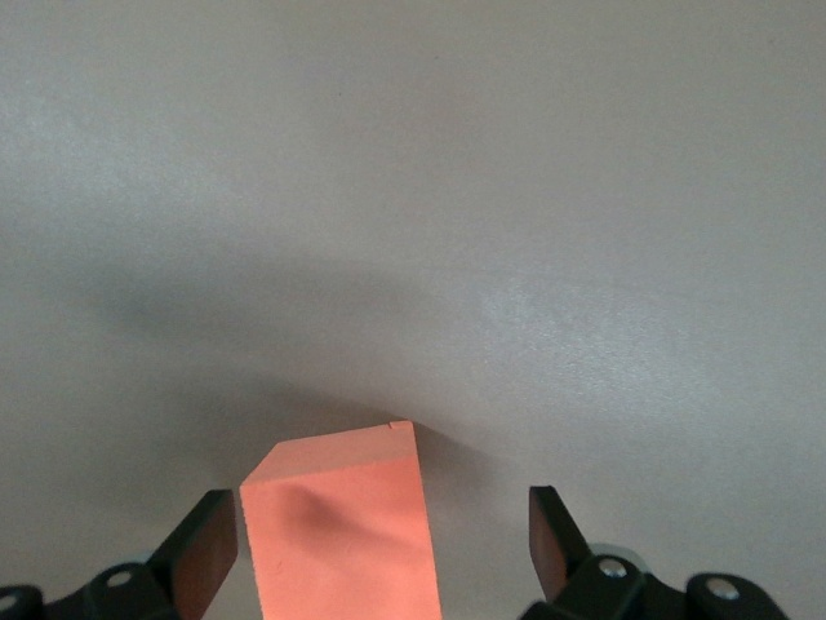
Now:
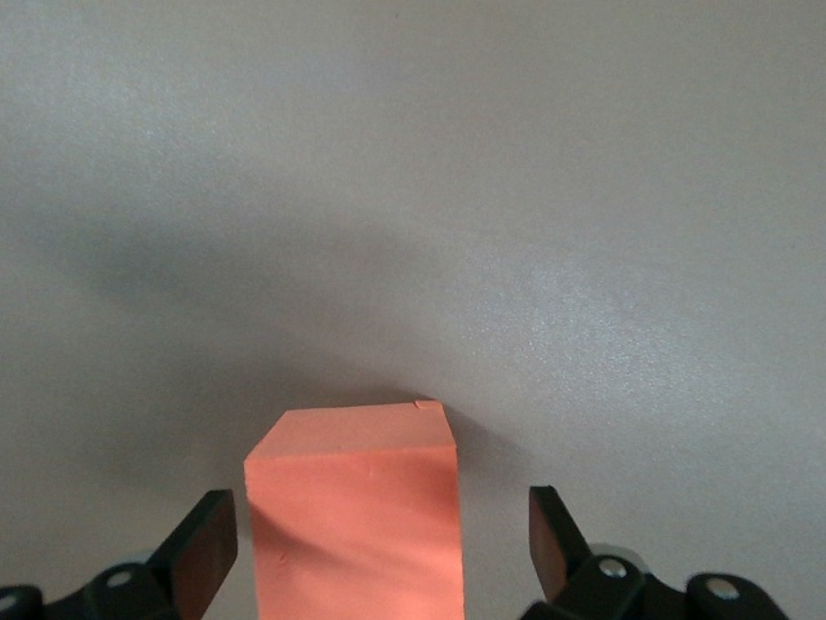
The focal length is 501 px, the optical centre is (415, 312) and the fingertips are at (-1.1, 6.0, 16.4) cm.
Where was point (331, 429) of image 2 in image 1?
[315, 453]
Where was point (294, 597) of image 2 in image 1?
[291, 599]
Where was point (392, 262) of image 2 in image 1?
[358, 304]
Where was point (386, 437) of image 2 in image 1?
[363, 455]
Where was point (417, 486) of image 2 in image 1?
[389, 495]
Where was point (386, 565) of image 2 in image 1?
[369, 567]
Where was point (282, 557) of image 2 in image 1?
[278, 565]
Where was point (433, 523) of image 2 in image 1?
[405, 528]
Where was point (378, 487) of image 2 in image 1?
[356, 498]
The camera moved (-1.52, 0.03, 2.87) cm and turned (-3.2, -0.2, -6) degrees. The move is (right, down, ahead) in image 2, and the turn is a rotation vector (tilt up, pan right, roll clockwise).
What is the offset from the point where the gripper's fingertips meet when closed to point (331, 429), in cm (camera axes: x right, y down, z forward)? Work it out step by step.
In image 1: (315, 453)
Lens distortion: small
Corrected for the turn = (315, 453) rotated by (3.2, 0.2, 6) degrees = (306, 412)
Parallax in x = 306 - 331 = -25 px
Pixels from centre = 306 - 415 = -109 px
Depth = (focal length * move right - pixels from centre * move ahead) / parallax = (501 * (-1.52) - (-109) * 2.87) / (-25) = (-761.52 - (-312.83)) / (-25) = -448.69 / (-25) = 17.9 cm
Right of the camera = (x - centre x) * depth / focal length = (331 - 415) * 17.9 / 501 = -3.0 cm
Down from the camera = (y - centre y) * depth / focal length = (429 - 312) * 17.9 / 501 = 4.2 cm
Offset = (right, down, depth) - fingertips = (-3.0, 4.2, 17.9) - (-1.1, 6.0, 16.4) = (-1.9, -1.8, 1.5) cm
If I closed now, would that point be between the fingertips? no
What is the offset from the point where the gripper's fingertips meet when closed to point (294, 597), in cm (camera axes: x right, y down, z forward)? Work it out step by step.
In image 1: (291, 599)
Lens distortion: small
Corrected for the turn = (291, 599) rotated by (3.2, 0.2, 6) degrees = (269, 549)
Parallax in y = 549 - 597 = -48 px
Pixels from centre = 549 - 312 = 237 px
Depth = (focal length * move down - pixels from centre * move ahead) / parallax = (501 * 0.03 - 237 * 2.87) / (-48) = (15.03 - 680.19) / (-48) = -665.16 / (-48) = 13.9 cm
Right of the camera = (x - centre x) * depth / focal length = (294 - 415) * 13.9 / 501 = -3.4 cm
Down from the camera = (y - centre y) * depth / focal length = (597 - 312) * 13.9 / 501 = 7.9 cm
Offset = (right, down, depth) - fingertips = (-3.4, 7.9, 13.9) - (-1.1, 6.0, 16.4) = (-2.3, 1.9, -2.5) cm
If I closed now, would that point be between the fingertips? maybe
